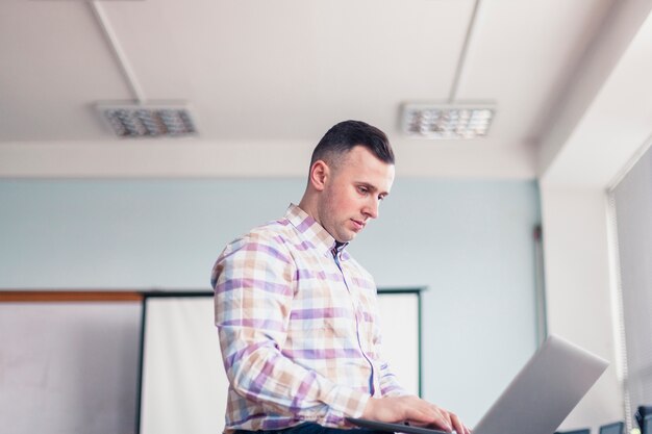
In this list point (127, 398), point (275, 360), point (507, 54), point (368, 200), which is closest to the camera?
point (275, 360)

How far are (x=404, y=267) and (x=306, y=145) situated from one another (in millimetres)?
890

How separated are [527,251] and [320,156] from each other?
3.41m

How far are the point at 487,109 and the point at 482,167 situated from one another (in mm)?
582

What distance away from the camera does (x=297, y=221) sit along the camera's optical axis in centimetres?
160

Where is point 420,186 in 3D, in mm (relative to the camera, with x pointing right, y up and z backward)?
(541, 173, -4945)

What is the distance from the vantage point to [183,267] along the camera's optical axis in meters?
4.86

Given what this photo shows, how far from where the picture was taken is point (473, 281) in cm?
480

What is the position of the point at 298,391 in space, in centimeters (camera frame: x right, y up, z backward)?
(-4, -27, -131)

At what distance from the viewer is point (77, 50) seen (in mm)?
3854

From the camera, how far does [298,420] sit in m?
1.35

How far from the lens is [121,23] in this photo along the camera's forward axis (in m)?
3.62

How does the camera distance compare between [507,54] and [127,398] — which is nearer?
[507,54]

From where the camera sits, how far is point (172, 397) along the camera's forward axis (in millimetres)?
4414

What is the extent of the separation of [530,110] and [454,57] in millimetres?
776

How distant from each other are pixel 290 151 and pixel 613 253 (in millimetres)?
1876

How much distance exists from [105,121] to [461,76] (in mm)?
1905

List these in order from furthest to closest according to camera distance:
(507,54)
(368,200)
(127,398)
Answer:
(127,398) → (507,54) → (368,200)

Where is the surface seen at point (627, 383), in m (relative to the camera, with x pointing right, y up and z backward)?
(1.55, -0.86, -4.44)

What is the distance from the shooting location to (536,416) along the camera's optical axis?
5.05 feet

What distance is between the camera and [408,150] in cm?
489

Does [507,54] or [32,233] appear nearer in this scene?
[507,54]

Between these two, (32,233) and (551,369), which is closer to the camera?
(551,369)
